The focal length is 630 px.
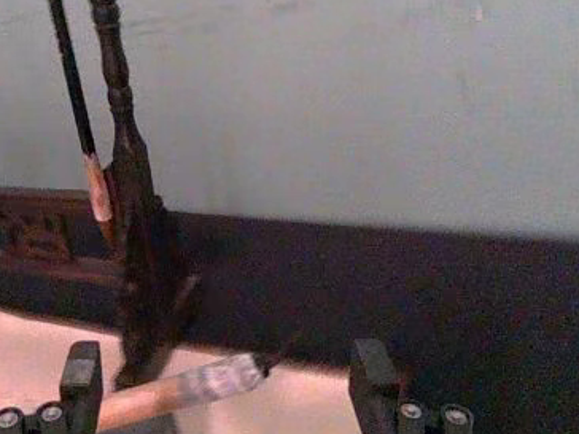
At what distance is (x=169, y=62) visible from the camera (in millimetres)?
461

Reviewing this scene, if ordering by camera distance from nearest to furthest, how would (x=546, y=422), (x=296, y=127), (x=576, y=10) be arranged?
1. (x=546, y=422)
2. (x=576, y=10)
3. (x=296, y=127)

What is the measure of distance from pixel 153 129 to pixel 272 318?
192mm

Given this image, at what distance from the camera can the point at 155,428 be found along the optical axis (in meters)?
0.268

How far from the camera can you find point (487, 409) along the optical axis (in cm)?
33.2

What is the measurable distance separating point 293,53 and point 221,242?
151mm

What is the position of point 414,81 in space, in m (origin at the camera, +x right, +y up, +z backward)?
(0.082, 0.090, -0.425)

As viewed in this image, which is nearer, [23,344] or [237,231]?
[23,344]

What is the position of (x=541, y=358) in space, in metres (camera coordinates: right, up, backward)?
(0.130, -0.073, -0.357)

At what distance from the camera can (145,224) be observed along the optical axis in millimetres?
326

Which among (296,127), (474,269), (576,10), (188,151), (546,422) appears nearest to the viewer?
(546,422)

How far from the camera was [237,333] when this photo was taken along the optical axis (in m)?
0.391

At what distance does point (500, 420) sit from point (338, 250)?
0.165 metres

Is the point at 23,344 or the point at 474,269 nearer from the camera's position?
the point at 23,344

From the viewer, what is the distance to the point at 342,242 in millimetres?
464

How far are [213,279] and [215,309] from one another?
3.2cm

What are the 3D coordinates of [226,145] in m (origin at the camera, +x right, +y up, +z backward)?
(-0.050, 0.056, -0.487)

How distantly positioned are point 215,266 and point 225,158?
92 mm

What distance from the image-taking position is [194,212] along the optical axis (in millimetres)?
528

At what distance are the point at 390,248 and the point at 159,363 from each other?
0.600 feet

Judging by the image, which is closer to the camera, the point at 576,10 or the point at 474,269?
the point at 576,10

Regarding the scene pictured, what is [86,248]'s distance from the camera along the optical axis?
0.372 meters

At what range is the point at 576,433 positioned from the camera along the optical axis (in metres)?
0.318
